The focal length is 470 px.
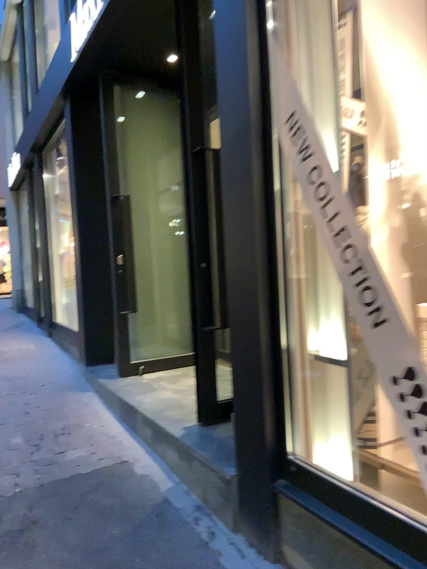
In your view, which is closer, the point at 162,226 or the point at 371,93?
the point at 371,93

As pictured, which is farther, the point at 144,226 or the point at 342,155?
the point at 144,226

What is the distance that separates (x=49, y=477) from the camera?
2561 millimetres

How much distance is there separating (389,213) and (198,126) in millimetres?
1087

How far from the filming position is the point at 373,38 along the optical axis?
2182 millimetres

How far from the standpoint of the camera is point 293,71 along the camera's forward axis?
1.97 metres

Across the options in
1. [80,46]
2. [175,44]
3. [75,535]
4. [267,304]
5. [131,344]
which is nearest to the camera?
[267,304]

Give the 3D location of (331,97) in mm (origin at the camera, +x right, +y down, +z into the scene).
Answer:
(760, -1155, 3035)

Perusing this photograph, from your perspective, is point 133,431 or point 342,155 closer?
point 342,155

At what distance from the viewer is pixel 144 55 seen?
3736 millimetres

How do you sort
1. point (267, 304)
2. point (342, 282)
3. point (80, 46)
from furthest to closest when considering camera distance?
point (80, 46)
point (267, 304)
point (342, 282)

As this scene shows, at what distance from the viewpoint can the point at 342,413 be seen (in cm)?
303

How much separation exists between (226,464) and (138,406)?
1153mm

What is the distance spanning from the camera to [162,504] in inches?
87.8

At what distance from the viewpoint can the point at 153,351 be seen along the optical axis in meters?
4.36

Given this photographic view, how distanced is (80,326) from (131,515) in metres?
2.73

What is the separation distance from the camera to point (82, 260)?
464 centimetres

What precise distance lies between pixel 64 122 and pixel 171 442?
12.3 ft

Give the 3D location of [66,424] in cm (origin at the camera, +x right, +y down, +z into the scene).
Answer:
(-101, 102, 329)

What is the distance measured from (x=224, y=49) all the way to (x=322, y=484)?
5.60 feet

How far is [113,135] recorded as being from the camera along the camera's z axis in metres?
4.03

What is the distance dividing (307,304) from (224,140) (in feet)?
2.47

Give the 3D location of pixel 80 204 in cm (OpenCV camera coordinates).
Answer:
(-131, -73, 468)
